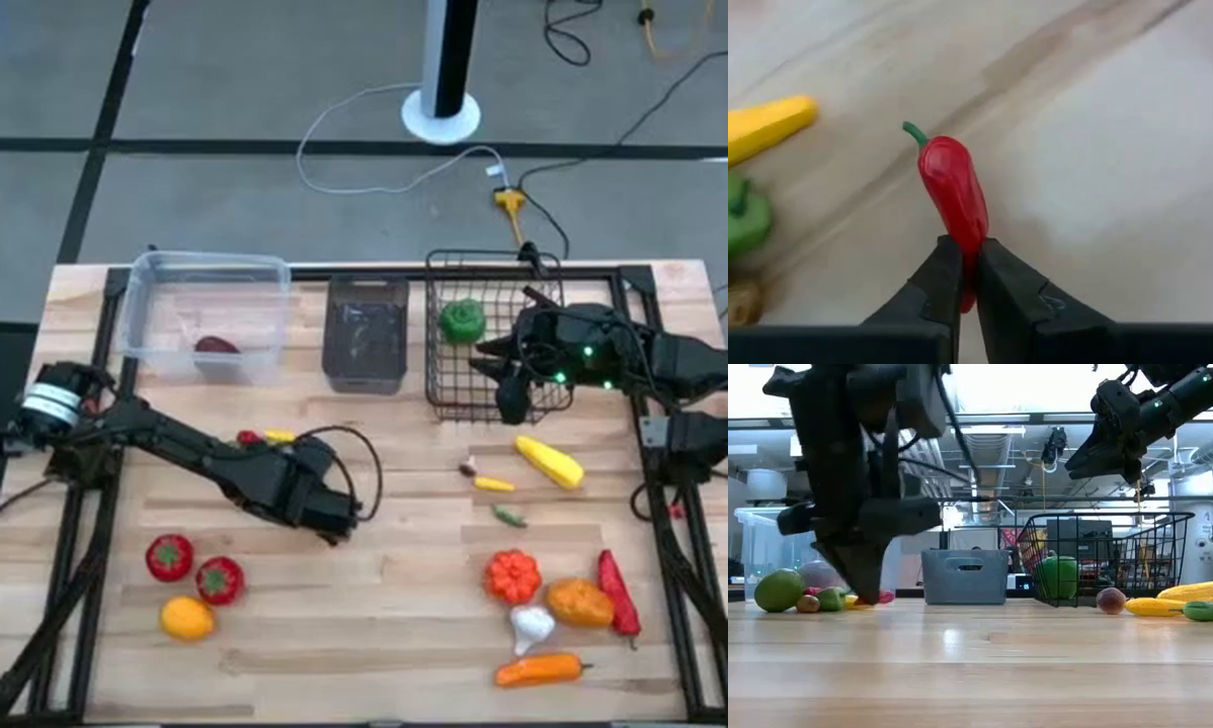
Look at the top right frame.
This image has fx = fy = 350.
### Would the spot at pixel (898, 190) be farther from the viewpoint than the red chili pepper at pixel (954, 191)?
yep

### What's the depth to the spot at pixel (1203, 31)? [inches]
Maybe 5.0 inches.

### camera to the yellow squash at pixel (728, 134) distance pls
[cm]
Somewhere near 11.1 centimeters.

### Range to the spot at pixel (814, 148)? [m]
0.126 meters from the camera.

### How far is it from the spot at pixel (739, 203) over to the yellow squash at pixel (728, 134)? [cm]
approx 2.4 centimeters

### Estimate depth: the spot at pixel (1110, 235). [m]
It's roughly 0.124 meters from the lens.

